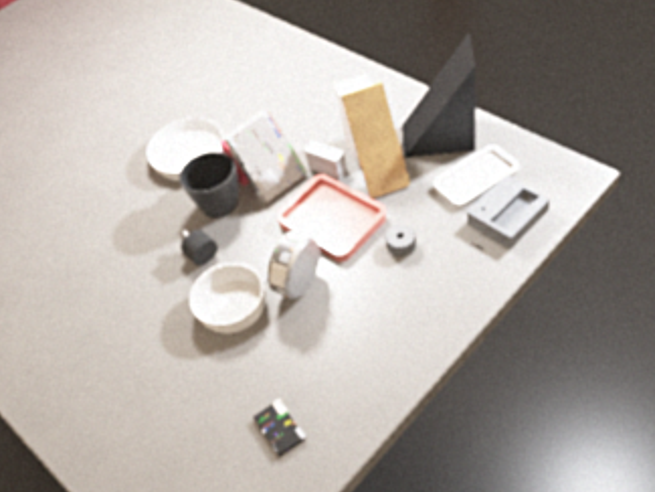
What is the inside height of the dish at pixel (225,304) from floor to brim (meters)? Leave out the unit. 0.030
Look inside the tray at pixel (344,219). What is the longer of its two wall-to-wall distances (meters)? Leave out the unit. 0.119
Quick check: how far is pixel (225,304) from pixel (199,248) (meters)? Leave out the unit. 0.089
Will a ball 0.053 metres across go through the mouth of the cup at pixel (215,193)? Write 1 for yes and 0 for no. 1
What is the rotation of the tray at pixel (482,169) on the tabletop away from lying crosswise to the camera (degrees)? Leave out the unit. 33
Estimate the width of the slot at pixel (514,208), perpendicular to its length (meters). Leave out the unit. 0.027
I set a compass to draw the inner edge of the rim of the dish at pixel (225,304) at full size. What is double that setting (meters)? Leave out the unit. 0.094
